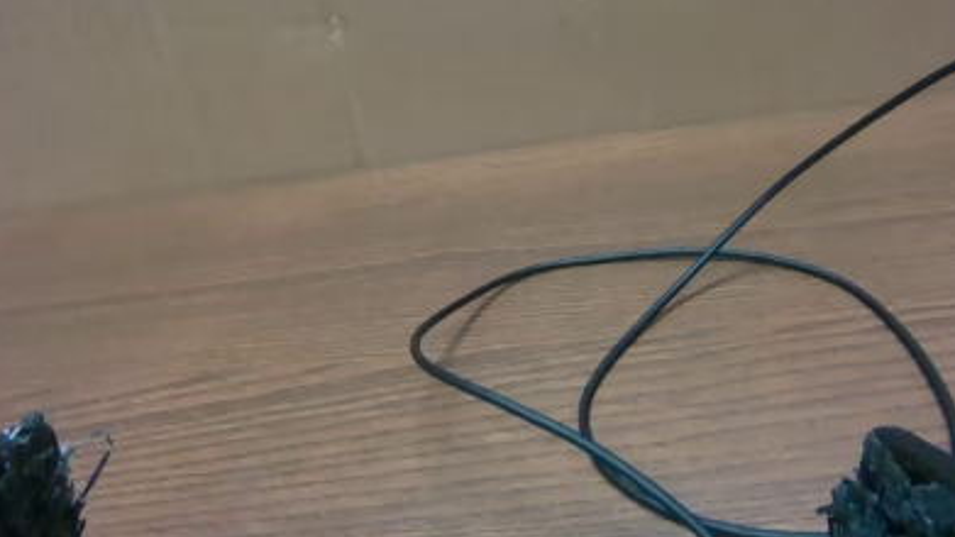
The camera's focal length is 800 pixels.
How far in front of the tool tip does the point seen at (x=702, y=255) sit along the approach axis, ignoring sideways offset, in metres? Use a full sentence. -> The gripper's remaining advance to be level with the point seen at (x=702, y=255) is 0.308 meters.
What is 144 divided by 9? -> 16
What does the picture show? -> A thin dark cable lies in loose, crossing loops on a wood-grain surface beside a plain greyish-beige area, with two dark, rough gripper tips at the bottom corners.
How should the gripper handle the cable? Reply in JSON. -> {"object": "cable", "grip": "gentle pinch", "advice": "Lift slowly, let the loops loosen, and avoid sharp bends or hard pulling."}
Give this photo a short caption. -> Looped dark cable on wood grain
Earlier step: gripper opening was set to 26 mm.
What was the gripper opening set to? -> 26 mm
